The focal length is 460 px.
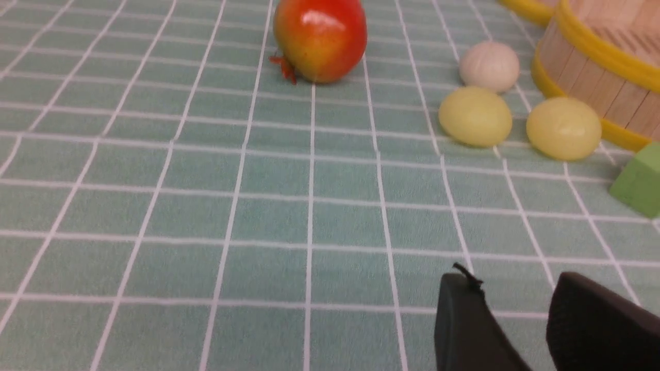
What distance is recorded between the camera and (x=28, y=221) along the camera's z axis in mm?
270

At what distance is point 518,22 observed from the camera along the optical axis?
55.6 centimetres

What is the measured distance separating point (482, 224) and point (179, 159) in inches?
8.27

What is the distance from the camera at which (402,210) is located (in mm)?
311

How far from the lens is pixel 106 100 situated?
0.358 meters

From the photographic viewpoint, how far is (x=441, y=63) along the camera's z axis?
1.514ft

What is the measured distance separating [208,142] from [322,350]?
176 millimetres

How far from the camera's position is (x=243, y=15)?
487 mm

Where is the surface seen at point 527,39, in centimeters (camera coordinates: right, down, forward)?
(21.9, -17.0, 52.5)

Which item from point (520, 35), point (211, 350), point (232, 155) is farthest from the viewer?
point (520, 35)

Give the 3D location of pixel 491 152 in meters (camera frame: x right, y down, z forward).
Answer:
(0.125, -0.030, 0.368)

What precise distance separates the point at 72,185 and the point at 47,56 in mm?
165

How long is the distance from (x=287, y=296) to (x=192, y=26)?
0.319m

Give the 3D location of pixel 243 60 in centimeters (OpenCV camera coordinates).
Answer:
(-8.1, -11.9, 42.3)

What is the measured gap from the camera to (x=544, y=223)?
318 mm

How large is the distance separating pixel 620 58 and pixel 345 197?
247 mm

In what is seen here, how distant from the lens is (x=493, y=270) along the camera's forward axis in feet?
0.933

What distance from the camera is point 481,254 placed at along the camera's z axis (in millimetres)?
292

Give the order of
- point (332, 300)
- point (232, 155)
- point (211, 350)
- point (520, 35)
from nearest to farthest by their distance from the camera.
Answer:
1. point (211, 350)
2. point (332, 300)
3. point (232, 155)
4. point (520, 35)

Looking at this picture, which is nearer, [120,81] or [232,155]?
[232,155]

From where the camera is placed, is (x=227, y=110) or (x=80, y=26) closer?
(x=227, y=110)

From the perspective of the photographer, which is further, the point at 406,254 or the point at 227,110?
the point at 227,110

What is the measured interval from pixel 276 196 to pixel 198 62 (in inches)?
6.94
